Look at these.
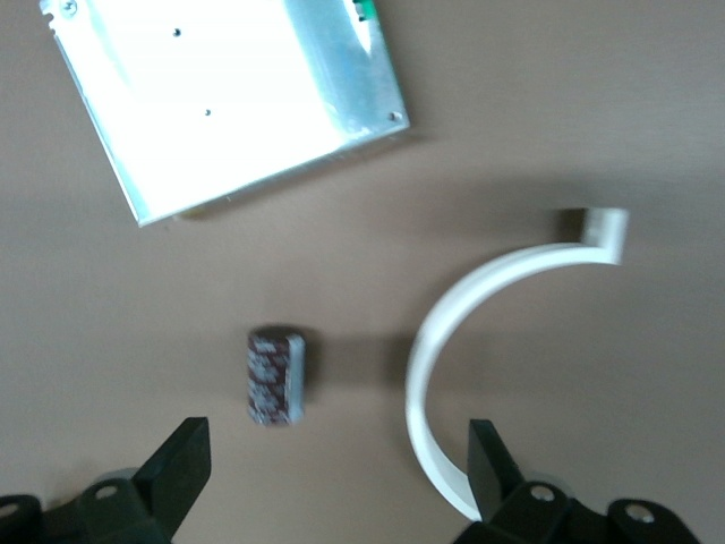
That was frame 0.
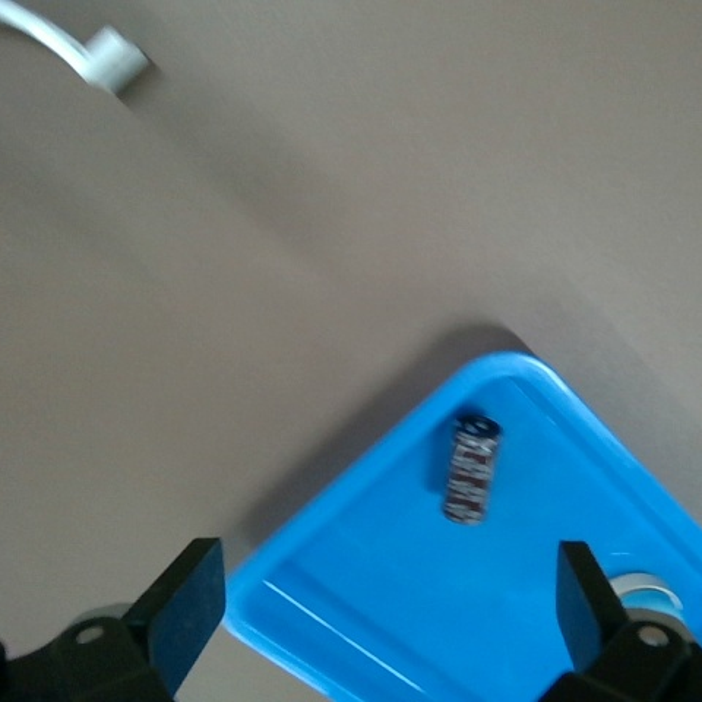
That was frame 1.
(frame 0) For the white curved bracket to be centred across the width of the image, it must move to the left.
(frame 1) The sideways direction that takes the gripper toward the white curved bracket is left.
